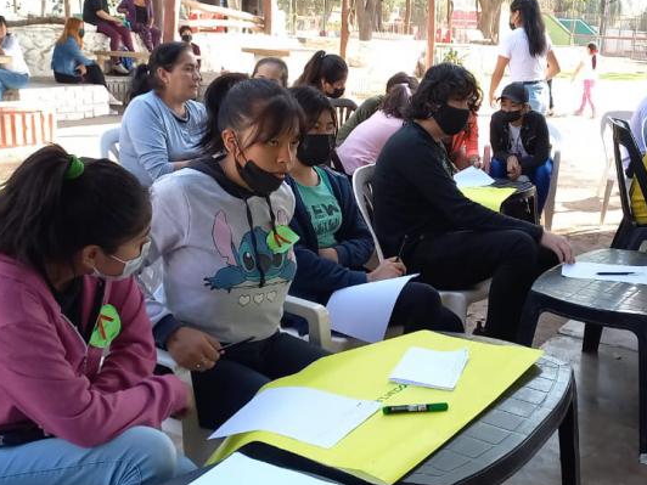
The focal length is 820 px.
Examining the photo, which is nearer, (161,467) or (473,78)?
(161,467)

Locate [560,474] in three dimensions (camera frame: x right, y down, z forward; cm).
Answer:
(79, 77, 274)

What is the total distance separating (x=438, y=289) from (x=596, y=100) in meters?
15.3

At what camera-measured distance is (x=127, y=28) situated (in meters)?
12.4

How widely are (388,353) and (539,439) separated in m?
0.45

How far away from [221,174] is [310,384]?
734mm

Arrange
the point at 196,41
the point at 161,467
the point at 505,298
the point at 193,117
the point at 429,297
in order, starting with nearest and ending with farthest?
the point at 161,467, the point at 429,297, the point at 505,298, the point at 193,117, the point at 196,41

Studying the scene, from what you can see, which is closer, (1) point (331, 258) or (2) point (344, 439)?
(2) point (344, 439)

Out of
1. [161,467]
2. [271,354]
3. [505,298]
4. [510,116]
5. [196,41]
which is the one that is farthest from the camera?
[196,41]

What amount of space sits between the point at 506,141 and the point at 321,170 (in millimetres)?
2485

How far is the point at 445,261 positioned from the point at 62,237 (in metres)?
1.96

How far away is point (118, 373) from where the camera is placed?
6.12ft

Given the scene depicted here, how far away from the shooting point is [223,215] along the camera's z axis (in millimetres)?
2258

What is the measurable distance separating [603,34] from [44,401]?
35.2 m

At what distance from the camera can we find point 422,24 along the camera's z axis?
37.1 m

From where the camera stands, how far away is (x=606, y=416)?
3.19m

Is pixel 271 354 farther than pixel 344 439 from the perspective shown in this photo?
Yes

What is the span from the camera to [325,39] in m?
20.0

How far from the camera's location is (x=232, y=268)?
223 centimetres

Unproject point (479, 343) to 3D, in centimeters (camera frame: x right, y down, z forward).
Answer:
(40, 26, 213)

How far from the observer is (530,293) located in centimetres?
292

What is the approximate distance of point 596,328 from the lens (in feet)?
12.5

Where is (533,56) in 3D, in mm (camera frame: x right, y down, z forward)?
(1578, -1400, 6167)
